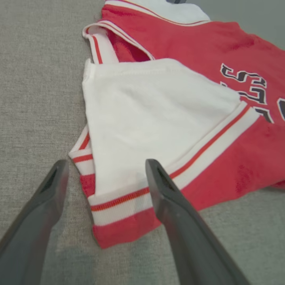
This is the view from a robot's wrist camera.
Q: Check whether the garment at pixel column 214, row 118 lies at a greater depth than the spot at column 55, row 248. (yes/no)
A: Yes
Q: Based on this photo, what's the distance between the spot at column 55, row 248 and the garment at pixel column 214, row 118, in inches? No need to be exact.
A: Roughly 6 inches
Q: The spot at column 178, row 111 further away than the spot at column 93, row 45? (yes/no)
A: No
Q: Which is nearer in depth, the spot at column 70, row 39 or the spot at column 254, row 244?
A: The spot at column 254, row 244
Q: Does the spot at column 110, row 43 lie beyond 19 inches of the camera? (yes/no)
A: No
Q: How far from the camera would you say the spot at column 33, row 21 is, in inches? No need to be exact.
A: Roughly 7 inches
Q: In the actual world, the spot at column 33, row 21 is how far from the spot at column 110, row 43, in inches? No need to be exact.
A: Roughly 3 inches
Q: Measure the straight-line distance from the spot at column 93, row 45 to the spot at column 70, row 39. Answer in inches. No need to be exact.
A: Roughly 1 inch
